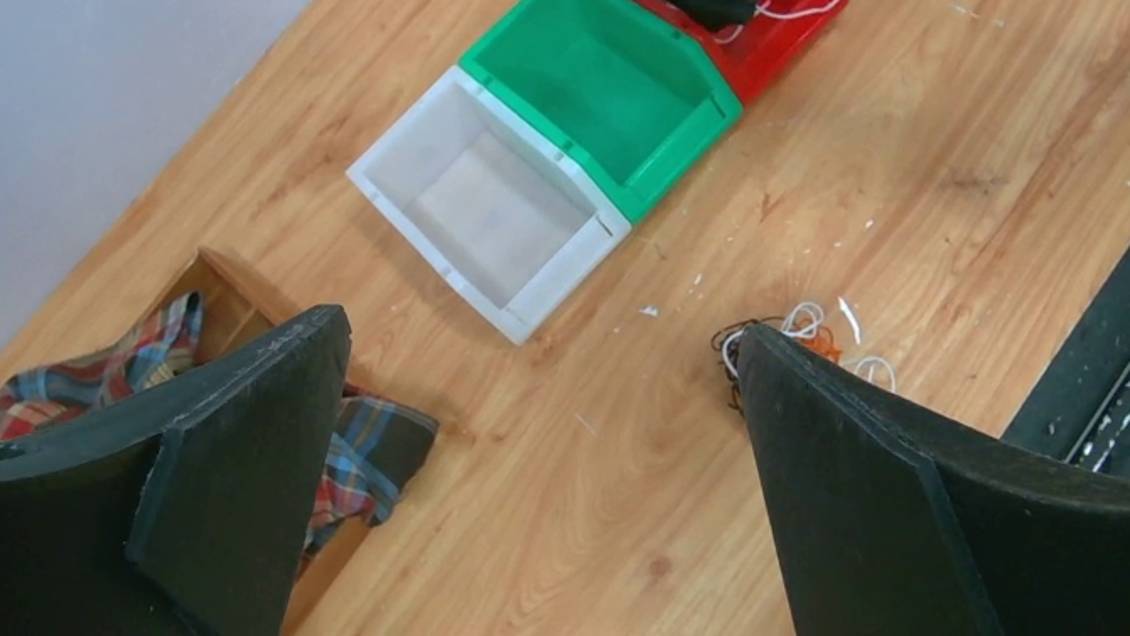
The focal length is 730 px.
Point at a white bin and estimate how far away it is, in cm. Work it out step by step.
Pixel: (493, 204)
Endpoints: (403, 114), (576, 287)
Apparent span = sqrt((576 - 403)^2 + (287 - 114)^2) = 245 px
Real span: about 18.6 cm
Distance from the camera = focal length * real span / apparent span = 730 * 18.6 / 245 = 55.4 cm
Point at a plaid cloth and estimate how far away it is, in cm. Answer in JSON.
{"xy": [46, 395], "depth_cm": 51.4}
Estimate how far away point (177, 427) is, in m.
0.084
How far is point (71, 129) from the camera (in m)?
0.630
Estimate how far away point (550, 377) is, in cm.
53.8
